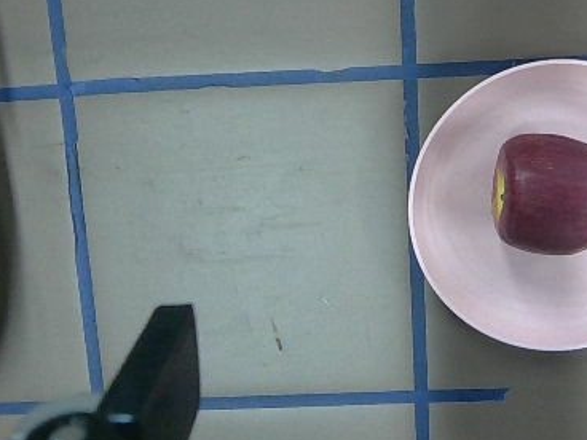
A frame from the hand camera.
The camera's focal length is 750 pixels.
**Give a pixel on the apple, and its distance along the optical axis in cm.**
(555,193), 44 centimeters

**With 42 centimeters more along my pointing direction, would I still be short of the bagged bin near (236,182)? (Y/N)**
I can't spot any bagged bin.

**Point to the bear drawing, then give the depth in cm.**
I don't see any bear drawing in this image.

